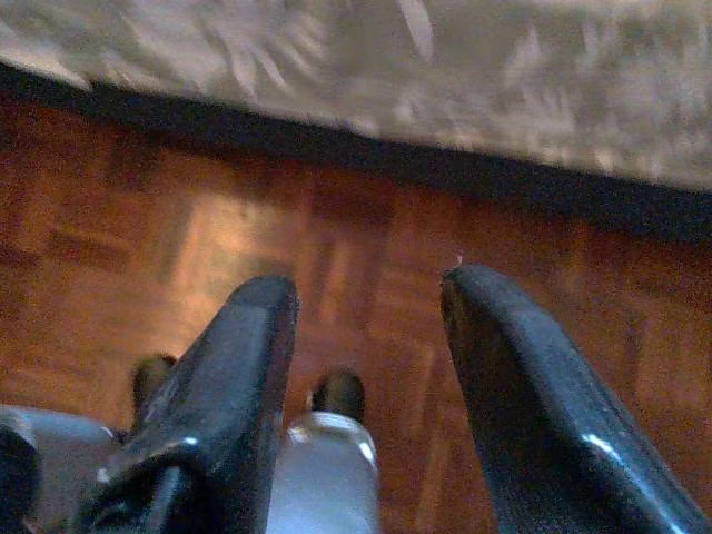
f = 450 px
The spot at <155, 41> lies at roughly 439 millimeters from the camera.
Measured from the camera, the spot at <185, 199> is 688 millimeters away.
The depth of the spot at <561, 365> is 62 millimeters.
Between the spot at <562, 160> and the spot at <107, 258>, the greater distance from the camera belongs to the spot at <107, 258>.
Relative to the camera, the spot at <184, 201> sits at a depth of 688 millimeters.
The estimated distance from the spot at <185, 199> to the spot at <155, 41> is 284 millimeters.
As the crow flies, the spot at <561, 365> to the spot at <184, 201> is 697 millimeters.
The distance from the camera to the spot at <407, 274> comes out to 683 millimeters.
